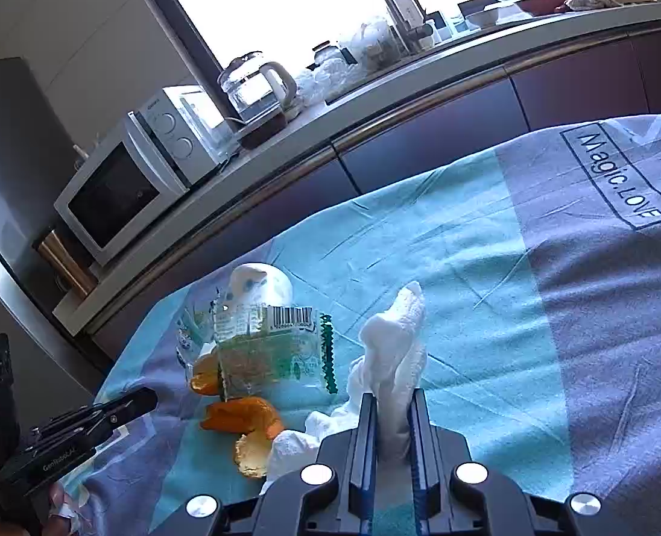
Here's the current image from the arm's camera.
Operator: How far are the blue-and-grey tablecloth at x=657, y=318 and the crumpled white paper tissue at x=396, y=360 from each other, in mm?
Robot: around 120 mm
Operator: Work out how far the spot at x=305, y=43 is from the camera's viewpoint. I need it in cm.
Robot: around 108.9 cm
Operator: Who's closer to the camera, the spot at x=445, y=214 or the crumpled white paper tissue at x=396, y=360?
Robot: the crumpled white paper tissue at x=396, y=360
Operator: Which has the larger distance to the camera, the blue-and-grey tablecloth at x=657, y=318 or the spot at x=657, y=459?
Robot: the blue-and-grey tablecloth at x=657, y=318
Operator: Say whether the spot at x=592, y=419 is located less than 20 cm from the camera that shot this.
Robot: yes
